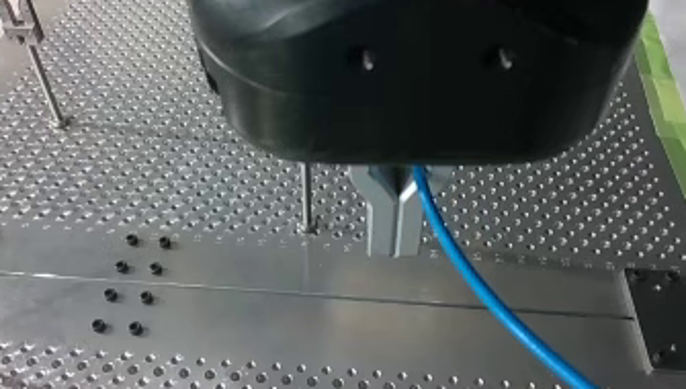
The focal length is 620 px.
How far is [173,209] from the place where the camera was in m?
0.600

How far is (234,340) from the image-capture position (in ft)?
1.662

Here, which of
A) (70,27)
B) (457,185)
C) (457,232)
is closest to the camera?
(457,232)

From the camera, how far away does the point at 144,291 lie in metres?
0.533

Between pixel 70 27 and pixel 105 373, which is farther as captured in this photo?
pixel 70 27

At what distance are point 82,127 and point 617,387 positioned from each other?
1.890 feet

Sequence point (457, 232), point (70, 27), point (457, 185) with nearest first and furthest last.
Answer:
point (457, 232), point (457, 185), point (70, 27)

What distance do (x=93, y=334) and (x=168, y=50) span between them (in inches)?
15.70

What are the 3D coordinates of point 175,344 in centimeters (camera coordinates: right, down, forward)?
(-13.5, 12.1, 50.2)

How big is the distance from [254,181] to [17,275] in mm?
228

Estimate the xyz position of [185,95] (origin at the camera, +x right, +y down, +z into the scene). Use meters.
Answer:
(-0.182, -0.114, 0.720)

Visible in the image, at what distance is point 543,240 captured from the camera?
589 mm

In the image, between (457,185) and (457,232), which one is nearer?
(457,232)

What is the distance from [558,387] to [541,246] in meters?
0.141

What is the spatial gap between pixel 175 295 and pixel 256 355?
0.093 metres

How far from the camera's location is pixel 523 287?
551mm

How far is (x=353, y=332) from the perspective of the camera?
51.5 cm

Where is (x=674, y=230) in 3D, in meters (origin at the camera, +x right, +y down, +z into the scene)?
(0.319, 0.035, 0.601)

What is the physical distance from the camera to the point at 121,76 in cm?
73.8

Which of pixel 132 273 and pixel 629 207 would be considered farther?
pixel 629 207

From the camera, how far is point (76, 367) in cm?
48.7

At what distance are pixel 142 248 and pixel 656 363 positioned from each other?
1.474 feet

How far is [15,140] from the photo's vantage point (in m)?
0.660
